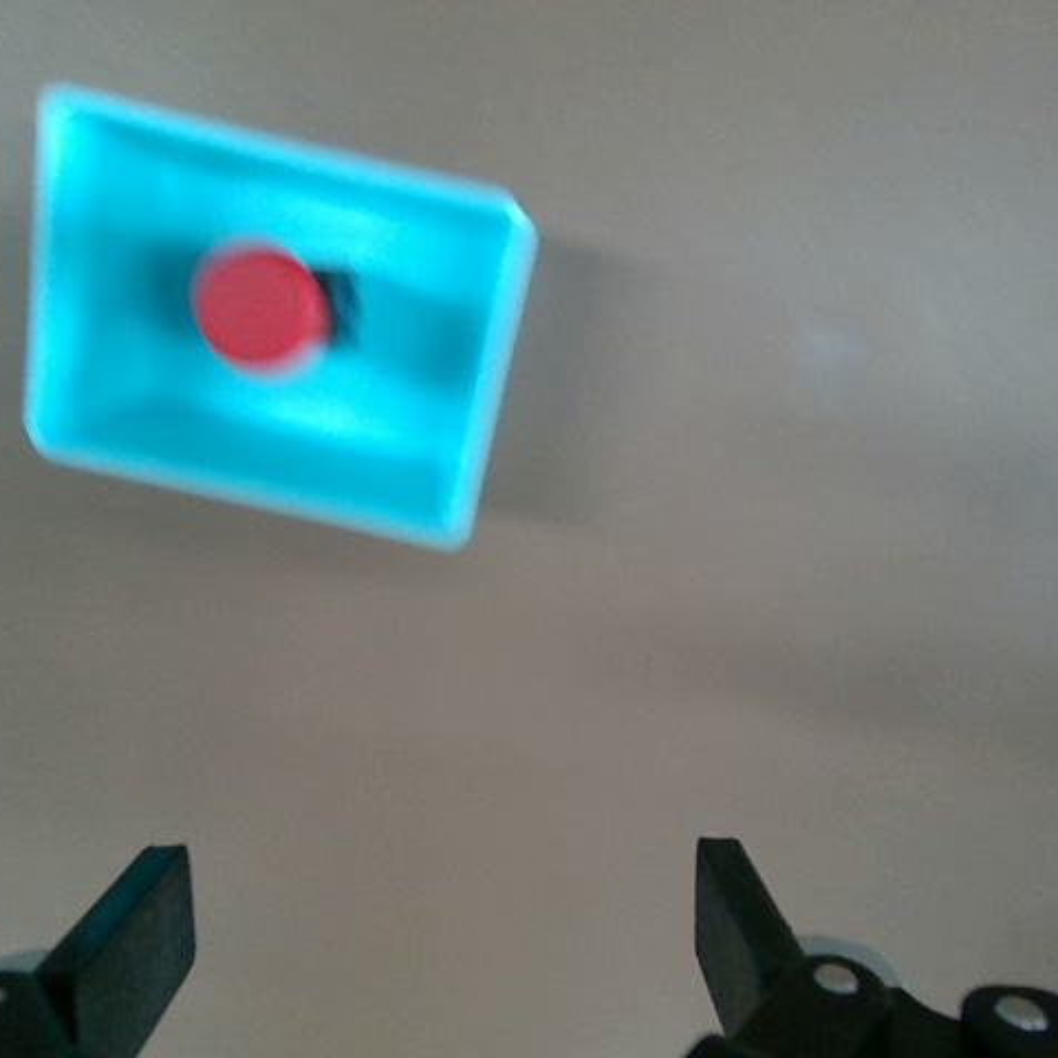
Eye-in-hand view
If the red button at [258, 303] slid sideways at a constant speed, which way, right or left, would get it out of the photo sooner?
left
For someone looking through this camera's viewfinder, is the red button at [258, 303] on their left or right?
left
